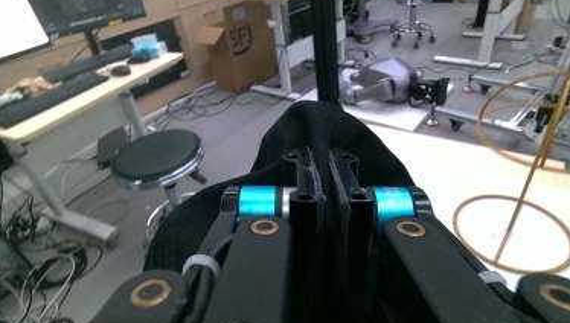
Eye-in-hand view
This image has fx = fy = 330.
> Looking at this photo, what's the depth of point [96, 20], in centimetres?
roughly 152.6 centimetres
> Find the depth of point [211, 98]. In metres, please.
roughly 2.661 metres
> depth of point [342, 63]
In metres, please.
roughly 2.880 metres
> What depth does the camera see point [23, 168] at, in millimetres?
roughly 1434 millimetres
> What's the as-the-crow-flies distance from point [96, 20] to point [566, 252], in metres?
roughly 1.837 metres
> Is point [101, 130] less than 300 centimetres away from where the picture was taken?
yes
